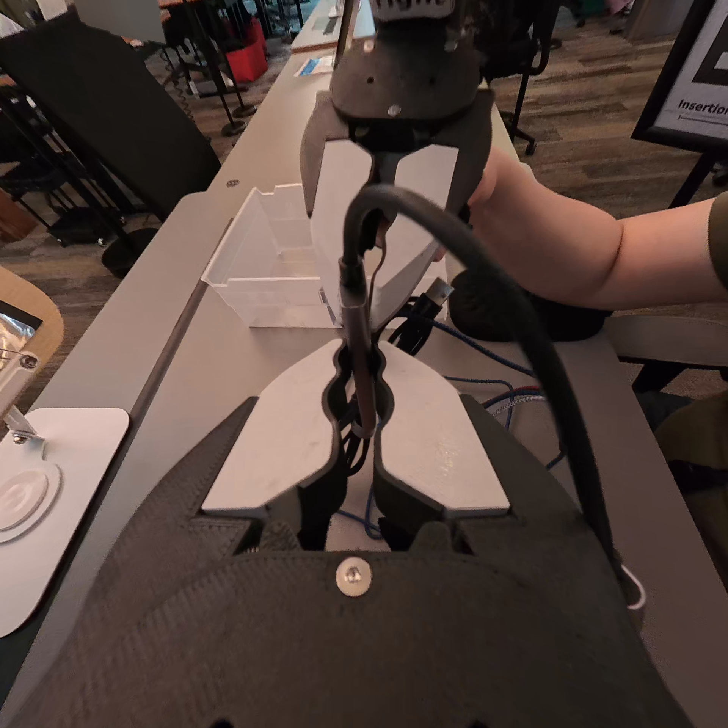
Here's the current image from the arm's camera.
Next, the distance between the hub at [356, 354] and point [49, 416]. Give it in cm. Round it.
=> approx. 51 centimetres
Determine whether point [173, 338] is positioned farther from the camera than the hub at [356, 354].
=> yes
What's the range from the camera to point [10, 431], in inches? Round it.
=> approx. 15 inches
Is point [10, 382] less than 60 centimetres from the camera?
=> yes
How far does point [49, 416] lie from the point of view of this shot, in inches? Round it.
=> approx. 16 inches
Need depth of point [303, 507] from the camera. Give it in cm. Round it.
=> approx. 7 centimetres
